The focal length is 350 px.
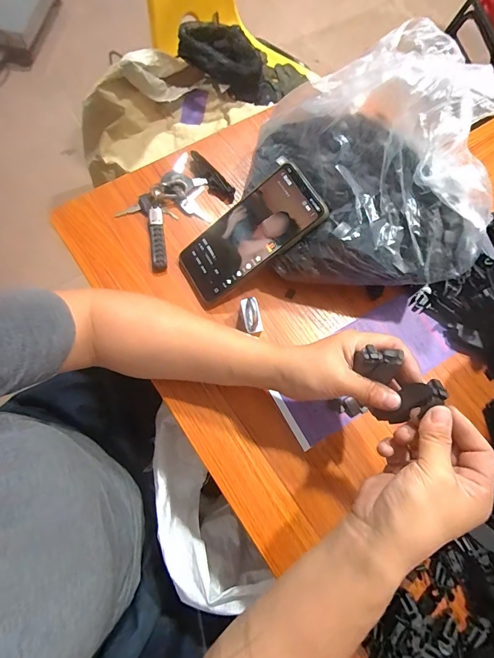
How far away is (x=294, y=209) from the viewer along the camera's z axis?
37.0 cm

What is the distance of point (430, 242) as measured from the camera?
0.364m

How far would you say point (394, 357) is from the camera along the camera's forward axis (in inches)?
11.01

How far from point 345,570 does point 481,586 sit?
0.194m

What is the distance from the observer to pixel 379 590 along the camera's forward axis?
0.732 ft

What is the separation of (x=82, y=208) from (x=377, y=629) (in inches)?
21.50

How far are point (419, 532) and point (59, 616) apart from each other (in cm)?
24.3

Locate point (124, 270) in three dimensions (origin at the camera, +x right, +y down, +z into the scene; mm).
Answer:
(-147, -71, 421)

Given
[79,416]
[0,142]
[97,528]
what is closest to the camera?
[97,528]

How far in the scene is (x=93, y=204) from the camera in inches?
17.18

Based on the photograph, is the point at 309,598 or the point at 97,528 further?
the point at 97,528

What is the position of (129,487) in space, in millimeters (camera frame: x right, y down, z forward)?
(-152, 204, 451)

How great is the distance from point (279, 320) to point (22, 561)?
1.017 ft

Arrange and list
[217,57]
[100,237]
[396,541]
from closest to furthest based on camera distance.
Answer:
[396,541], [100,237], [217,57]

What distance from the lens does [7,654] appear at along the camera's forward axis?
203 mm

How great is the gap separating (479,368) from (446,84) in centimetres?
30.0

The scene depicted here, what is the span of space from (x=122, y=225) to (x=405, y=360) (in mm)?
364

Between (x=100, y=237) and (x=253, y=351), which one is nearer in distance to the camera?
(x=253, y=351)

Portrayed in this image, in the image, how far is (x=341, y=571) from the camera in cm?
24.0

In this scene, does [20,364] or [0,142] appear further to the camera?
[0,142]

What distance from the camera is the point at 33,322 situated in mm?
275

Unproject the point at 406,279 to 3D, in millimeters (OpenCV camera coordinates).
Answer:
(170, -53, 372)

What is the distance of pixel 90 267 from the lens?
0.422m
